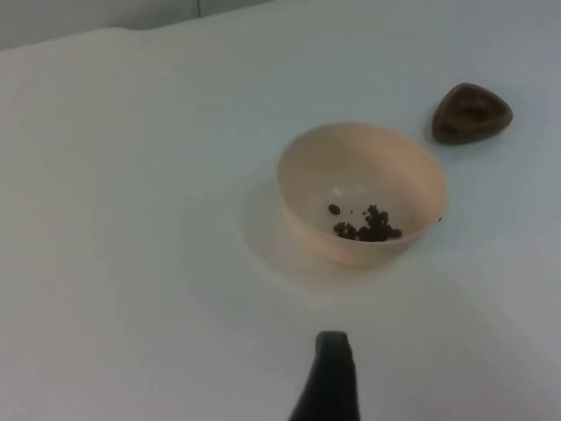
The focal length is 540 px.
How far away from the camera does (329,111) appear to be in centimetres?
61.8

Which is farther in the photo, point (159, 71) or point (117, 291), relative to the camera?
point (159, 71)

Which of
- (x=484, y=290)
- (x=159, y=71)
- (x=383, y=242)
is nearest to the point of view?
(x=383, y=242)

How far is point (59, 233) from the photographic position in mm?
482

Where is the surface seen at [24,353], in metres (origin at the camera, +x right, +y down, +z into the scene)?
(-0.194, 0.099, 0.406)

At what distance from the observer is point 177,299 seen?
444 millimetres

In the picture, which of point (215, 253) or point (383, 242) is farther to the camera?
point (215, 253)

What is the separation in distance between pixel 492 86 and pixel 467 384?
1.324 ft

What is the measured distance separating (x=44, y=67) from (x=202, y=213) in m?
0.30

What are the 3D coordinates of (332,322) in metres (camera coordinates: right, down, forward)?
(0.040, 0.083, 0.438)

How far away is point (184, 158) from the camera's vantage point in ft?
1.82

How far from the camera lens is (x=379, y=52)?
70.4 cm

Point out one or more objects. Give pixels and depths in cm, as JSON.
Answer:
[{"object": "bowl", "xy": [361, 188], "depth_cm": 52.9}]

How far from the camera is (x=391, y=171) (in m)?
0.51

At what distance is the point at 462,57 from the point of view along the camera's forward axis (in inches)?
27.78

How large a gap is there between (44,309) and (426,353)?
11.98 inches

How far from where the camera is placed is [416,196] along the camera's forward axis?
0.49 meters

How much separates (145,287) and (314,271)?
14.4 cm
